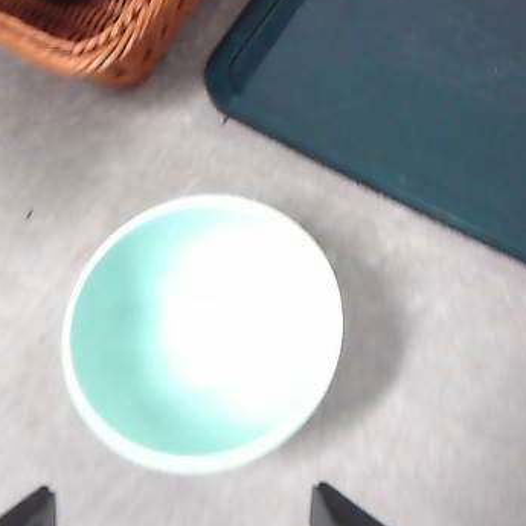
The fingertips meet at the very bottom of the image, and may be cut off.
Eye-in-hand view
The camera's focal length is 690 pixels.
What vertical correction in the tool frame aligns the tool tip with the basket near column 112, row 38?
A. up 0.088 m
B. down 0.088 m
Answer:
A
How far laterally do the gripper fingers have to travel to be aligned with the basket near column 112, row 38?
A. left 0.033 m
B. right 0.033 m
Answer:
A
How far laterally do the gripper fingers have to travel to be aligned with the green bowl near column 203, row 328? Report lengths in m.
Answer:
Right 0.012 m
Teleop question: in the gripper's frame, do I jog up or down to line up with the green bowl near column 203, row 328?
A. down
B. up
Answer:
A
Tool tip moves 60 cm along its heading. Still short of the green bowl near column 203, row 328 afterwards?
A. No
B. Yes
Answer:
A
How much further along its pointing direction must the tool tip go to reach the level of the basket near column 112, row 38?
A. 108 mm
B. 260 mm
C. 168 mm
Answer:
B
